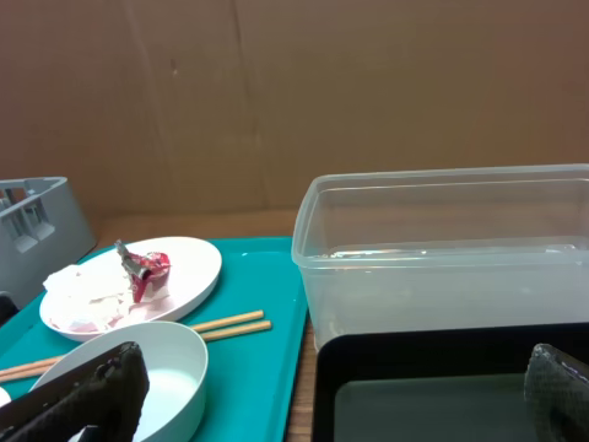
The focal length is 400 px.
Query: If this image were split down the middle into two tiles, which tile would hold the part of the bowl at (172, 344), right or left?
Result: left
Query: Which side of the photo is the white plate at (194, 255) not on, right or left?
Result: right
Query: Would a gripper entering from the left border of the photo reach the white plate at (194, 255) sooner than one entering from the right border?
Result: yes
